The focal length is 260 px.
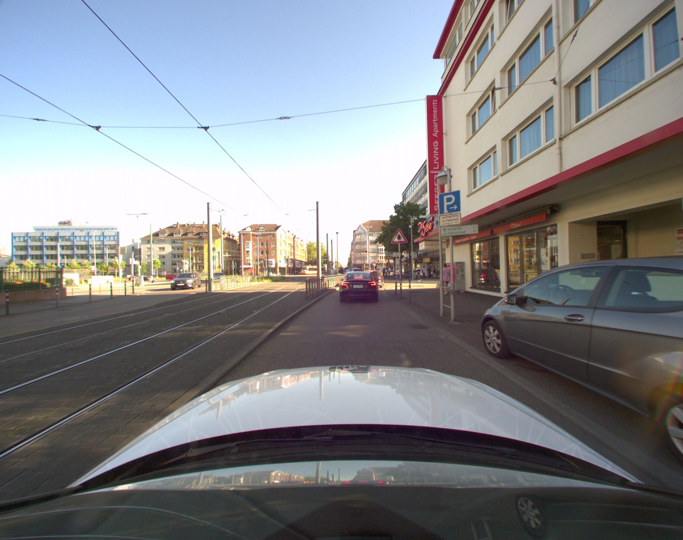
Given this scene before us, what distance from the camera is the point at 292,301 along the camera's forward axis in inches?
459

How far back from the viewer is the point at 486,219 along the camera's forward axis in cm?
1025

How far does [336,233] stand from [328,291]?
7.49 m

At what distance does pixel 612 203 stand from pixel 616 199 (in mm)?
133

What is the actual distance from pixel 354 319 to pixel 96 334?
6.65m

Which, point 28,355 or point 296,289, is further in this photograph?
point 296,289

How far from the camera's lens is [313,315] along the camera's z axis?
8662mm

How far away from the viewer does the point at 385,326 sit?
684cm

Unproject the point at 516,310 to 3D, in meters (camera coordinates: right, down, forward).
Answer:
(2.47, 0.60, 3.71)

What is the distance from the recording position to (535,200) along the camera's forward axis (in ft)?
24.9

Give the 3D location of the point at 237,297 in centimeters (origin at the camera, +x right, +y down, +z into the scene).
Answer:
(-597, 157, 1396)

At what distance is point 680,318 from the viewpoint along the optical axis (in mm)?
1895

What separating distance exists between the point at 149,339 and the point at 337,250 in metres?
17.3

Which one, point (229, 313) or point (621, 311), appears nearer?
point (621, 311)

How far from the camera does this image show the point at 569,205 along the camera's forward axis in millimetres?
7485

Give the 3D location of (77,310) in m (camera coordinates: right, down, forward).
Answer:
(-11.90, 1.84, 11.33)

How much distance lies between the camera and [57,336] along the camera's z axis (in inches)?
245

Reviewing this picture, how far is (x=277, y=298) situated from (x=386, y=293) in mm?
6589

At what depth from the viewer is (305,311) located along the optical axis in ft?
31.3

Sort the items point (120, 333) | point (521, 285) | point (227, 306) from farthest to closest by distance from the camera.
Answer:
point (227, 306) → point (120, 333) → point (521, 285)

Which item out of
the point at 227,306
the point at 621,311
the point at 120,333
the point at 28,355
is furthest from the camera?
the point at 227,306

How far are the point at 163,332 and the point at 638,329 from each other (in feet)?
27.0

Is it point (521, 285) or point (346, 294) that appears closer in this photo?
point (521, 285)
